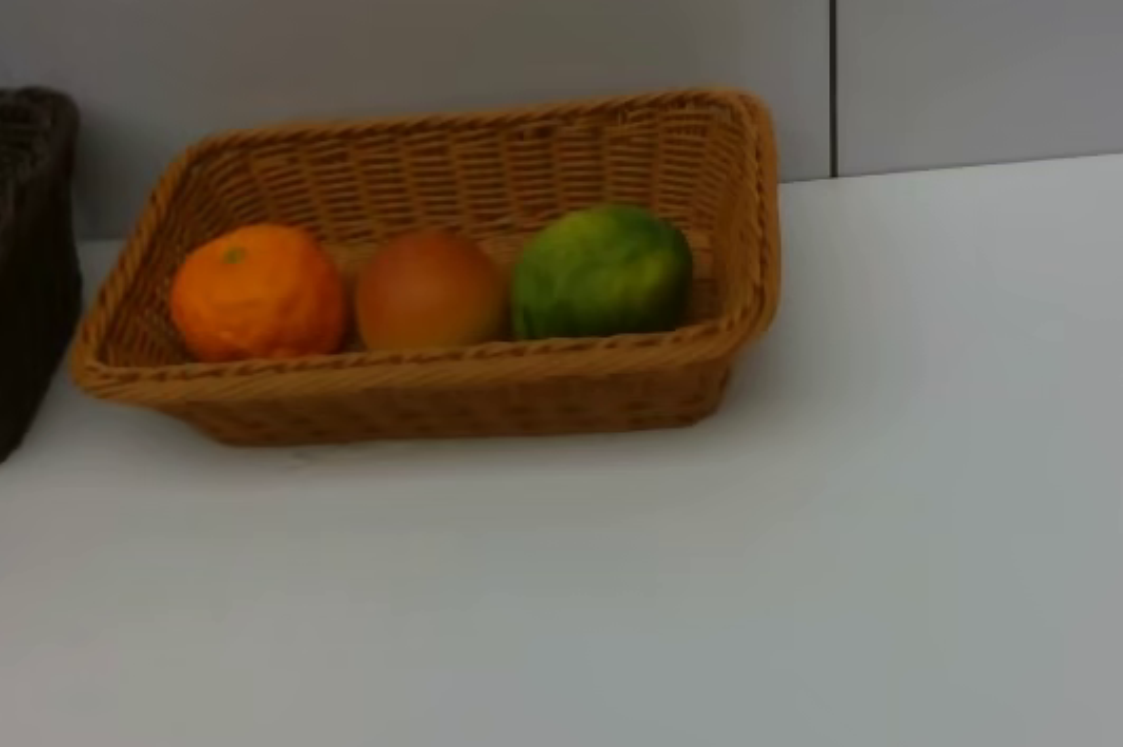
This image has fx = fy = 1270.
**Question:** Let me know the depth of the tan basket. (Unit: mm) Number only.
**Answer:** 615

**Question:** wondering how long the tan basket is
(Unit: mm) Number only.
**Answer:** 293

